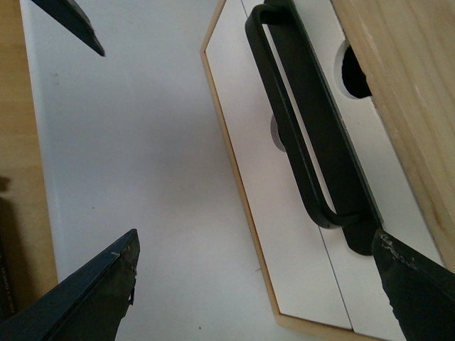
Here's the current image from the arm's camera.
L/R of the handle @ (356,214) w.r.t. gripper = right
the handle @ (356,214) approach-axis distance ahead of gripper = 0.057 m
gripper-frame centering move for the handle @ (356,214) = right: 0.068 m; down: 0.035 m
